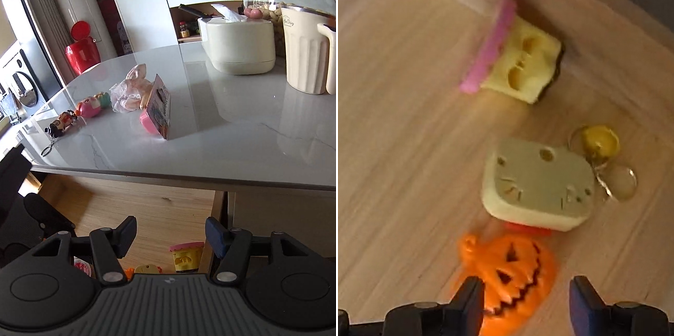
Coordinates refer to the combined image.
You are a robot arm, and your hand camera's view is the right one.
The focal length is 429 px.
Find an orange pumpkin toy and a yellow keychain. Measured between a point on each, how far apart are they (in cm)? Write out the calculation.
Orange pumpkin toy: pixel (510, 280), depth ≈ 17.8 cm
Yellow keychain: pixel (602, 145), depth ≈ 22.2 cm
Difference across the image ≈ 7.7 cm
Depth difference = 22.2 − 17.8 = 4.4 cm
Distance = √(difference across the image² + depth difference²) = √(7.7² + 4.4²) = 8.9 cm
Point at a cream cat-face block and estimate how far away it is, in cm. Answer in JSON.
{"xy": [538, 188], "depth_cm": 19.1}
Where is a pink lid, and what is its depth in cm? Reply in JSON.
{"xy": [491, 45], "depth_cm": 19.8}
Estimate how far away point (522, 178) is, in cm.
19.0
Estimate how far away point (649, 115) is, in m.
0.232
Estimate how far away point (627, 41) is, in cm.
19.7
